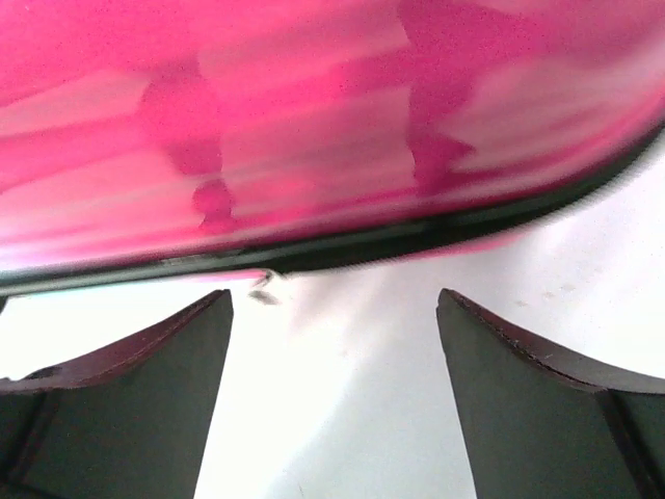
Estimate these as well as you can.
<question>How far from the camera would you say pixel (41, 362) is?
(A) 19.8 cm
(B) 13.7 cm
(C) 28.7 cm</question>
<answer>(C)</answer>
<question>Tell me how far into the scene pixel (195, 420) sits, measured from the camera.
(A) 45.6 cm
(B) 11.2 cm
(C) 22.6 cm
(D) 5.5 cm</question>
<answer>(B)</answer>
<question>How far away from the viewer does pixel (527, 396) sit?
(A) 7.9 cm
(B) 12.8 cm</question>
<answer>(A)</answer>
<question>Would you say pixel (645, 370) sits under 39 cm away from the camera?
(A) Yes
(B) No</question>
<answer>(A)</answer>
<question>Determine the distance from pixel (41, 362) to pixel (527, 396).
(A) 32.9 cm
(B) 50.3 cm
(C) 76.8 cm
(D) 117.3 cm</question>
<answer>(A)</answer>
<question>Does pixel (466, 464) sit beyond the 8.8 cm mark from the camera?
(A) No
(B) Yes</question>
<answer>(B)</answer>
